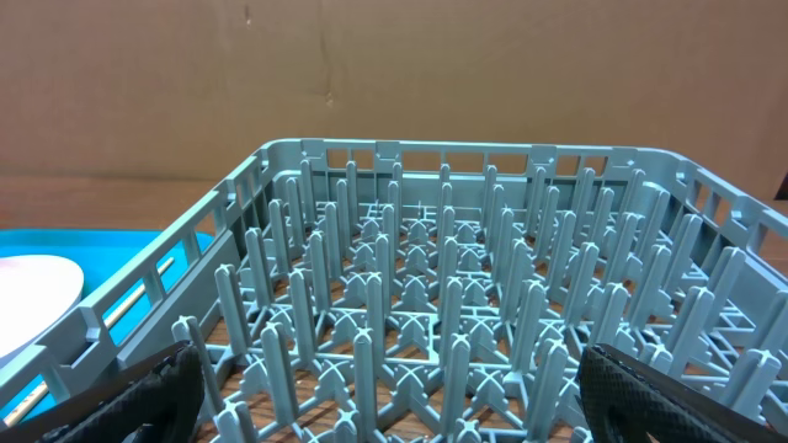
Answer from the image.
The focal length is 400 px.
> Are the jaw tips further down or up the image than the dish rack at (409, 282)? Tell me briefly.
The jaw tips are further down in the image.
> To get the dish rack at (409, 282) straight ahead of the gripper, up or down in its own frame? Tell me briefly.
Shift down.
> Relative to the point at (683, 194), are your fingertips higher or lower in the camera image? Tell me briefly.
The fingertips are lower in the camera image.
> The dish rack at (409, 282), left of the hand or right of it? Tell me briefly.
The dish rack lies to the gripper's right.
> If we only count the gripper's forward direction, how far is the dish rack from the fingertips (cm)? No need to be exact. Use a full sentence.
The forward distance from the fingertips along the approach axis to the dish rack is 23 centimeters.
